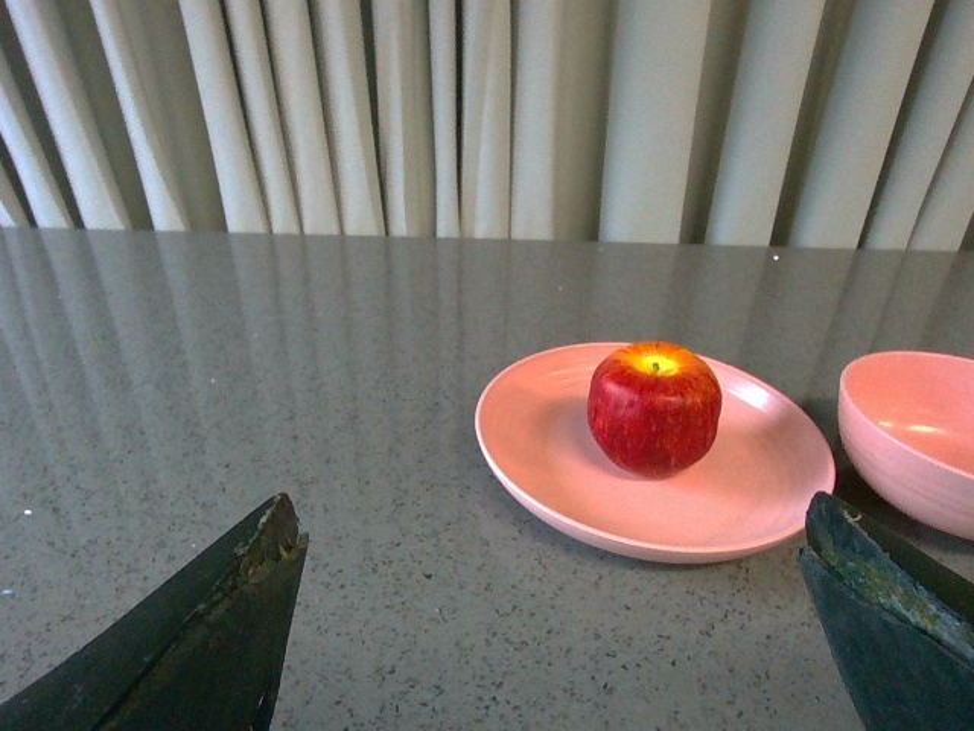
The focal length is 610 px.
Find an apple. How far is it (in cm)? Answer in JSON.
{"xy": [655, 392], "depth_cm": 30.3}
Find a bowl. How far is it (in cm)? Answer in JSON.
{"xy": [904, 399], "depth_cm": 36.9}
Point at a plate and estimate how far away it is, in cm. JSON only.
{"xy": [738, 503], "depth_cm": 31.8}
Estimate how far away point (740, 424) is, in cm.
37.5
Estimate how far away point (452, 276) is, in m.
0.62
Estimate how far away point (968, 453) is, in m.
0.36
